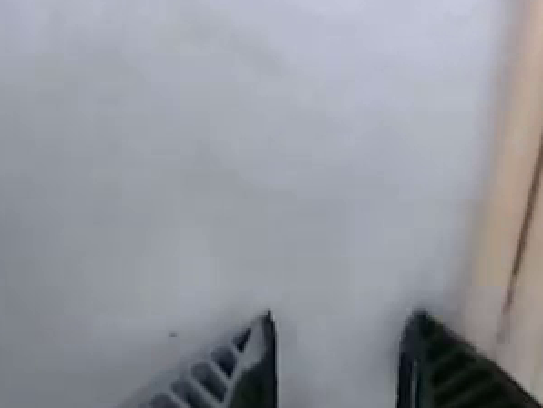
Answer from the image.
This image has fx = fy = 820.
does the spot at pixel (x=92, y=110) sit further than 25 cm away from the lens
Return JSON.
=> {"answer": false}
